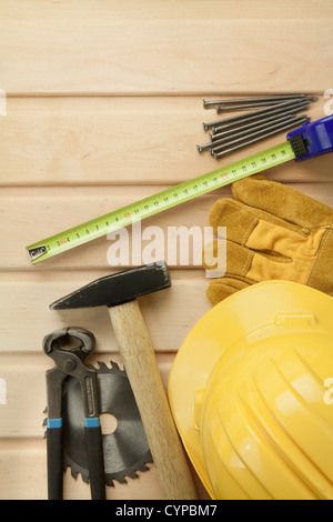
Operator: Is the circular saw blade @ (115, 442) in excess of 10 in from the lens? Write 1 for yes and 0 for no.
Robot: 1
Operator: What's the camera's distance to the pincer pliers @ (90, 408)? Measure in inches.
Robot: 24.8 in
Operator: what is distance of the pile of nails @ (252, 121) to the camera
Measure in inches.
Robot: 25.1 in
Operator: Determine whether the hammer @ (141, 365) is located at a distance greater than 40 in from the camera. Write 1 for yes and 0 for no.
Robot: 0
